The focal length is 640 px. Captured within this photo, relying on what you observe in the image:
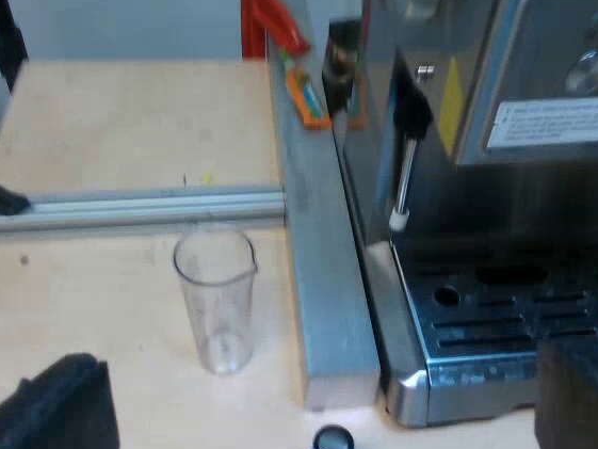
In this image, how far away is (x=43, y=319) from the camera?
52.2cm

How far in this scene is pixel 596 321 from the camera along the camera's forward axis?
0.463 metres

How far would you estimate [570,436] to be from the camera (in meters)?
0.107

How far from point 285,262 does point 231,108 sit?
0.234 m

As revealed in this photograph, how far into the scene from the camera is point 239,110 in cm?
72.1

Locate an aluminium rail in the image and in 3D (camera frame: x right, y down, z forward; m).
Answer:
[156, 209], at (-0.127, -0.013, 0.578)

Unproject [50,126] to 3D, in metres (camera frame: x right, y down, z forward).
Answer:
(-0.260, -0.102, 0.693)

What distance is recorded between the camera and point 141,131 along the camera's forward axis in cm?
69.1

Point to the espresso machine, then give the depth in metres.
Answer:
(496,329), 0.455 metres

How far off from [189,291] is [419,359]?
0.532 ft

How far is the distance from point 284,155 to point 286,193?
0.050m

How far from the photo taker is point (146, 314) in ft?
1.730

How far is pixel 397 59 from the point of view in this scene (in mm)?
419

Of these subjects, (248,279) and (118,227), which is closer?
(248,279)

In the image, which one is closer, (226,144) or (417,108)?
(417,108)

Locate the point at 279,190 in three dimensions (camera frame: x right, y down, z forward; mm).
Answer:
(-18, -31, 597)

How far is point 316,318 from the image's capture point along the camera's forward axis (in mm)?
465

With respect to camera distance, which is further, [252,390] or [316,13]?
[316,13]

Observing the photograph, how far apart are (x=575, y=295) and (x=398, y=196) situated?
0.497 ft

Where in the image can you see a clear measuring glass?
(216,302)
